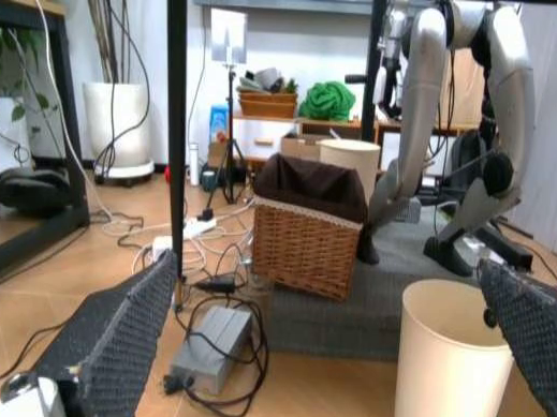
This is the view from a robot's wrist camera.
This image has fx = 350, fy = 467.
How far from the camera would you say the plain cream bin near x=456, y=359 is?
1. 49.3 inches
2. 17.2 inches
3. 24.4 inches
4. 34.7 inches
3. 24.4 inches
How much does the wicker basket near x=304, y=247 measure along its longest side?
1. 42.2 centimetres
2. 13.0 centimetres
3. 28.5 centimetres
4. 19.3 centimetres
3. 28.5 centimetres
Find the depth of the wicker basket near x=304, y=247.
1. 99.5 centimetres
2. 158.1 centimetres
1. 99.5 centimetres
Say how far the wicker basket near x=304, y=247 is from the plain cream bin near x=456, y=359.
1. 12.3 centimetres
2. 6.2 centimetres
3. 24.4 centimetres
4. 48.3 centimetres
4. 48.3 centimetres
